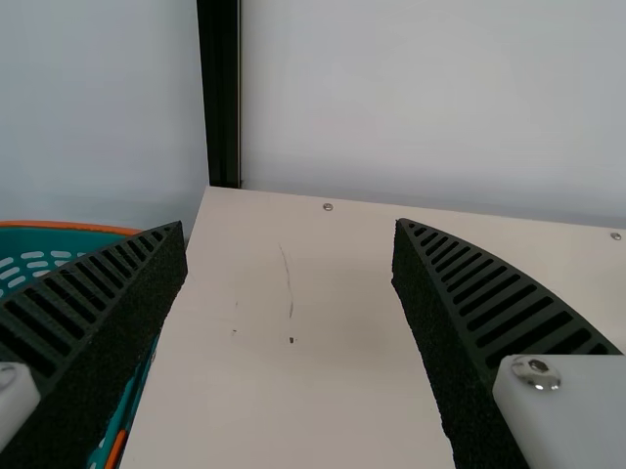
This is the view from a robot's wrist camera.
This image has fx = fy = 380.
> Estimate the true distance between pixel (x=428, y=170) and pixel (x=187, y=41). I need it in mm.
It's about 377 mm.
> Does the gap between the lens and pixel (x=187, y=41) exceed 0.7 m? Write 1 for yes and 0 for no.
0
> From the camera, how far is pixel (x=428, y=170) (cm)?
Depth: 58.1 cm.
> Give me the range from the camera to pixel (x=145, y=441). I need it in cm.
The camera is 31.9 cm from pixel (x=145, y=441).
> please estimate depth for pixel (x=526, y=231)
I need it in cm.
Around 56.5 cm.
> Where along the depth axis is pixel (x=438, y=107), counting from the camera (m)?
Estimated at 0.512 m.
